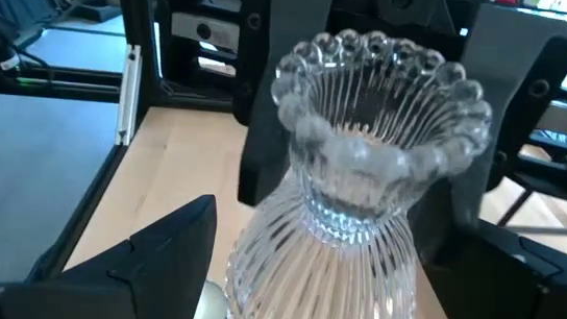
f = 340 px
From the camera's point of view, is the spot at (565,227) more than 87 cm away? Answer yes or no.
no
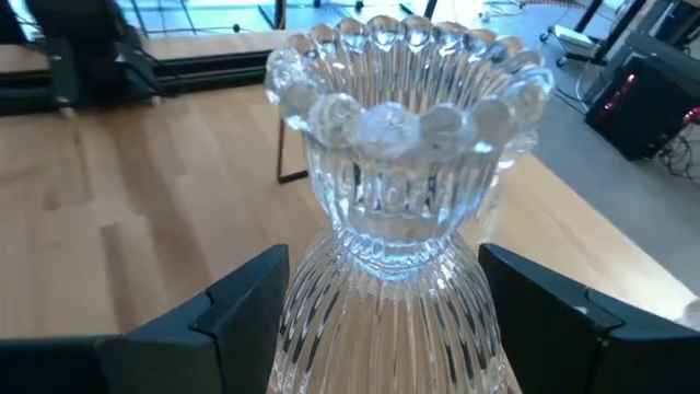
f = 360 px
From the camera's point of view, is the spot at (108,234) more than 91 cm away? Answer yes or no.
no
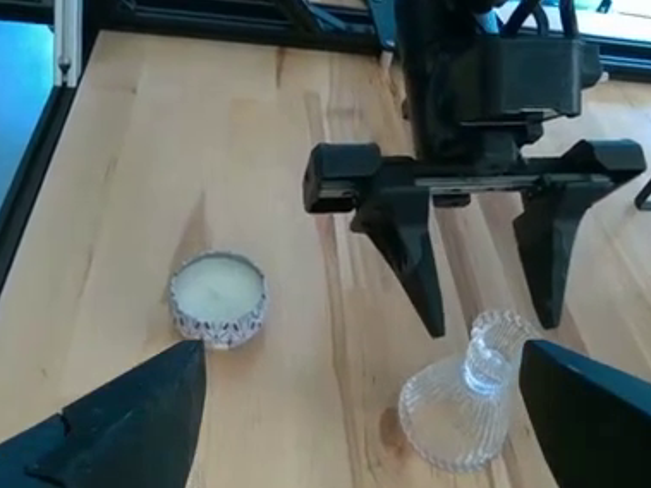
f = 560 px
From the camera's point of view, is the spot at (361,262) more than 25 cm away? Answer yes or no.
yes
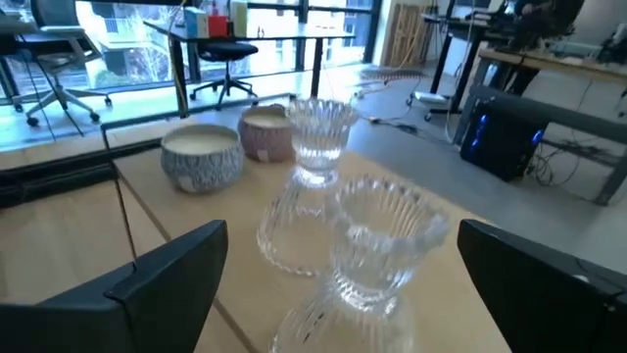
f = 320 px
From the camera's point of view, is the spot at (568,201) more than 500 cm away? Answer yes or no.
no
